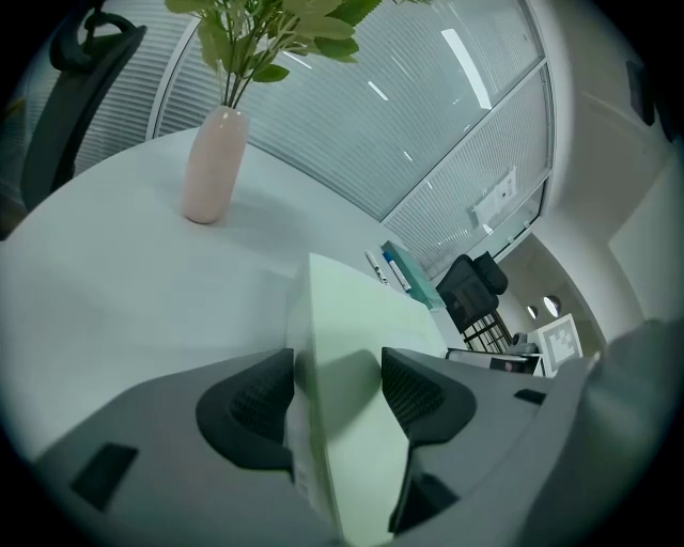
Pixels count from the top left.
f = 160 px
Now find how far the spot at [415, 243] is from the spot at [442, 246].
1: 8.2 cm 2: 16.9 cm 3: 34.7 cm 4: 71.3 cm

3

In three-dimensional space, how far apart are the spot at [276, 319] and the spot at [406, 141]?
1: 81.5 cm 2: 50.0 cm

1

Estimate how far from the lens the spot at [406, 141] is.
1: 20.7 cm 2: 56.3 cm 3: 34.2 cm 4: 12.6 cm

2

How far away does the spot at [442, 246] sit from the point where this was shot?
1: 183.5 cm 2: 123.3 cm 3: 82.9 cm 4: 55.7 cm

2

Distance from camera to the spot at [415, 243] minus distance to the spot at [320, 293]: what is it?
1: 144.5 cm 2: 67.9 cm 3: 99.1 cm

3

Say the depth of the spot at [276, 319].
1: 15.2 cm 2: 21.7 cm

1

